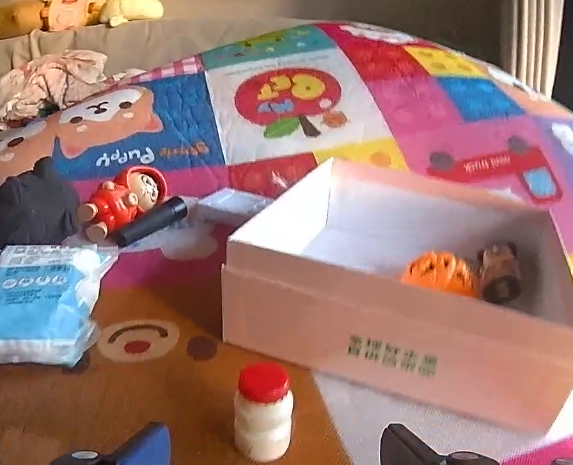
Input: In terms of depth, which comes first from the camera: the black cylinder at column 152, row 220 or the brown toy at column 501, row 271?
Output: brown toy
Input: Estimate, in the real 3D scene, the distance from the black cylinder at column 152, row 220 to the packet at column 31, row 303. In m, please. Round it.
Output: 0.18
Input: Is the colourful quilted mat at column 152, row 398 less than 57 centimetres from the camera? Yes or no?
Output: Yes
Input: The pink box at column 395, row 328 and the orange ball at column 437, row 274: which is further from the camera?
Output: orange ball
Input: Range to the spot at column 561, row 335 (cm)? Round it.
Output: 20
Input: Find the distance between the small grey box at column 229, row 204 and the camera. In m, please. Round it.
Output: 0.45
